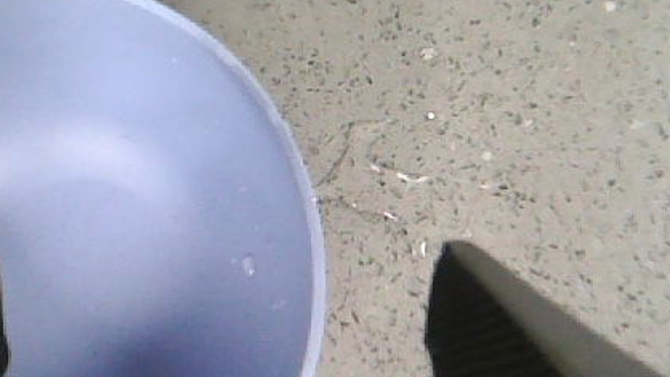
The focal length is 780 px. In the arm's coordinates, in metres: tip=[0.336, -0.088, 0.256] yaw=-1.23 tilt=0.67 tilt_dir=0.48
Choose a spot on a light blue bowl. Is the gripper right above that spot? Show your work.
Light blue bowl: at (47, 122)
Spot straight below the gripper: (268, 317)
Error right in the image ≈ -0.071 m
Error up in the image ≈ 0.066 m
Image right, in the arm's axes = (cos(yaw), sin(yaw)) = (cos(-1.23), sin(-1.23)) = (0.334, -0.942)
Image up, in the arm's axes = (-sin(yaw), cos(yaw)) = (0.942, 0.334)
Move = error right · image right + error up · image up = -0.071 · (0.334, -0.942) + 0.066 · (0.942, 0.334) = (0.038, 0.089) m
Goal = tip + move = (0.336, -0.088) + (0.038, 0.089) = (0.374, 0.001) m
Distance to move = √(0.038² + 0.089²) = 0.097 m
Lined up (within 0.02 m)? 0.097 ≥ 0.02, so no
